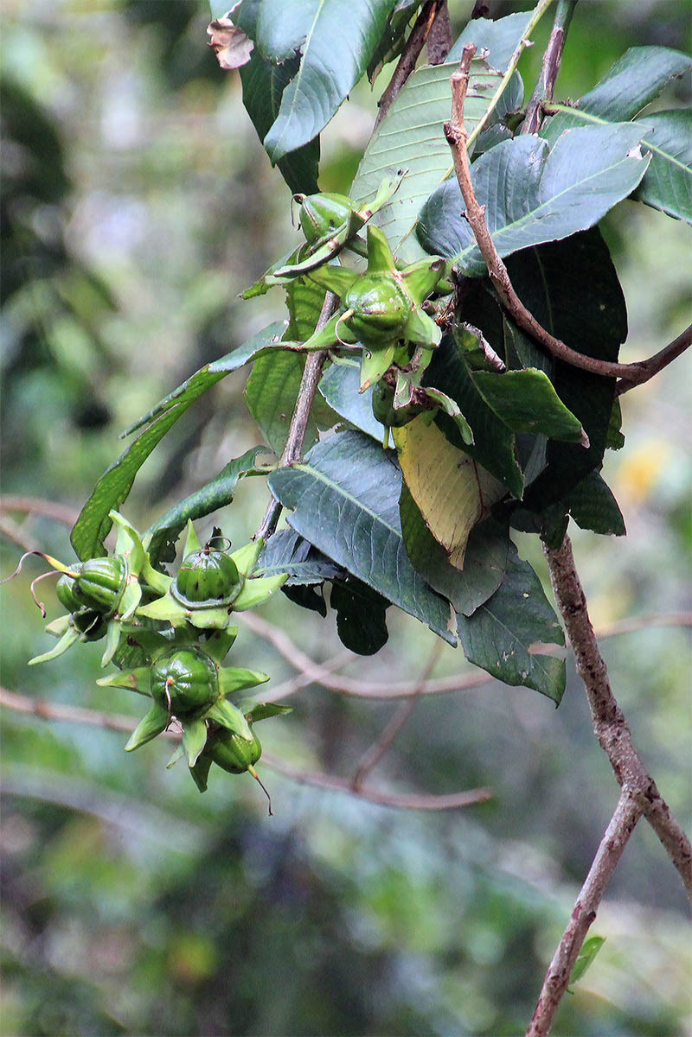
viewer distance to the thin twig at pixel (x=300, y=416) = 60.9 cm
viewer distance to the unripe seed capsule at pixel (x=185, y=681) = 50.9 cm
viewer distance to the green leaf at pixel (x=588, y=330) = 56.3 cm
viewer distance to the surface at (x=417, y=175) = 59.8 cm
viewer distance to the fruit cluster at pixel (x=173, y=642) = 53.1 cm
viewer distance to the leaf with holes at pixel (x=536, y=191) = 54.3 cm
